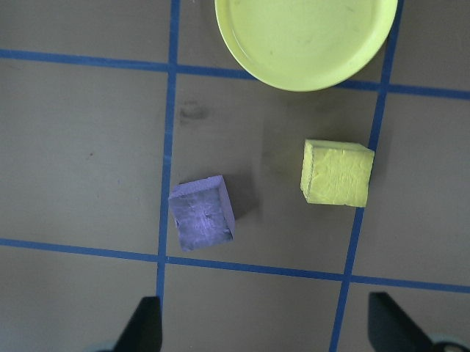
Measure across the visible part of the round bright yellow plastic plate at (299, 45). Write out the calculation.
Actual span ≈ 15.9 cm
Edge pixels: (227, 45), (380, 45)
Span in the image = 380 - 227 = 153 px
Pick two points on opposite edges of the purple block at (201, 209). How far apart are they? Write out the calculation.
Actual span ≈ 7.6 cm
Edge pixels: (194, 181), (210, 244)
Span in the image = √((210 - 194)² + (244 - 181)²) = 65 px
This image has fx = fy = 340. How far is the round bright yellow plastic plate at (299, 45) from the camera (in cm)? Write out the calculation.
Distance from the camera = focal length · actual span / span in the image = 340 · 15.9 / 153 = 35.3 cm
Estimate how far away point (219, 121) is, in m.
0.395
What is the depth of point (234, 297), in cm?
44.9
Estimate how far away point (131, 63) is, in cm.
38.5
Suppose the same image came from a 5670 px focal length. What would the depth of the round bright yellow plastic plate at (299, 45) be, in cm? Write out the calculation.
Distance from the camera = focal length · actual span / span in the image = 5670 · 15.9 / 153 = 589.2 cm
